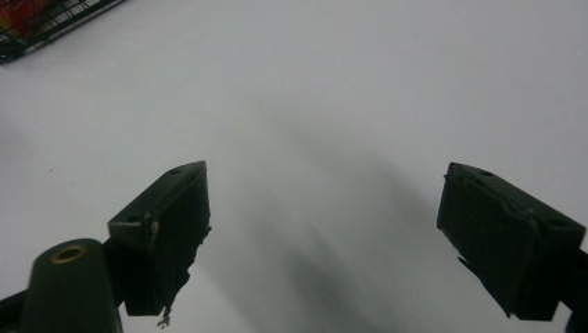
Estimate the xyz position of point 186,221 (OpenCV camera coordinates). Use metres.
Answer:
(-0.028, 0.014, 0.079)

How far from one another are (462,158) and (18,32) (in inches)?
12.32

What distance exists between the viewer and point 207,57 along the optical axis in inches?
8.43

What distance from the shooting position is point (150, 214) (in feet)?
0.214

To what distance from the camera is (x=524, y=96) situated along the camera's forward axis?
0.633ft

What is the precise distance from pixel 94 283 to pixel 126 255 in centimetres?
1.2

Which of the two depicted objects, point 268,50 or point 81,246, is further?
point 268,50

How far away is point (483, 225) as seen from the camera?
0.077m

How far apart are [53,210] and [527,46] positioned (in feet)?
1.059

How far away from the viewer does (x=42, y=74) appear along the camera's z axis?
0.691 ft

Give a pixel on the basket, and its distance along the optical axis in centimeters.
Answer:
(42, 24), 22.3 centimeters

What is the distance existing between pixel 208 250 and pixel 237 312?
0.033 metres

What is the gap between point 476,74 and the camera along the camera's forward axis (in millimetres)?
202

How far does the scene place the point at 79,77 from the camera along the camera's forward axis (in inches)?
8.22

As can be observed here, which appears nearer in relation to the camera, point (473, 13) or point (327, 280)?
point (327, 280)

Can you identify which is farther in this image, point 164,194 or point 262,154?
point 262,154

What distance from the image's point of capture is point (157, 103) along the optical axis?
0.645 feet

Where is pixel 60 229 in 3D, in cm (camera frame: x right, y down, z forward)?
(-12.4, 3.3, 15.9)
